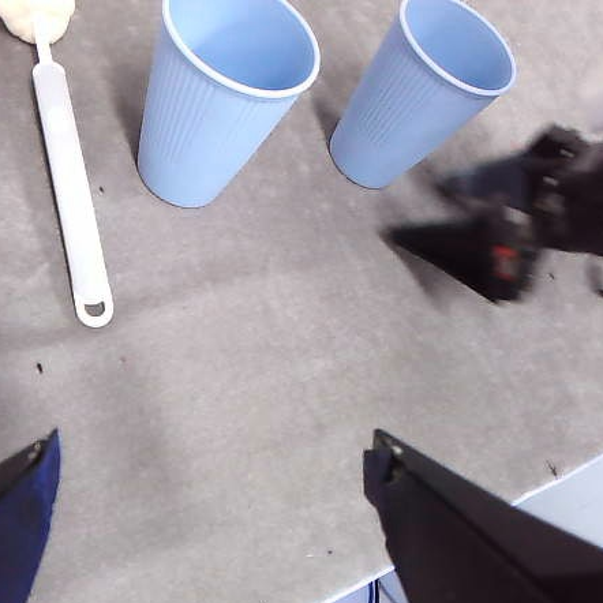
To face the brush head-on, the hand should translate 7.9cm to the left and 2.9cm up.
Relative to where the gripper currently aims, the cup lies 11.8cm to the right and 7.5cm up.
The camera is separated from the brush by 33.9cm.
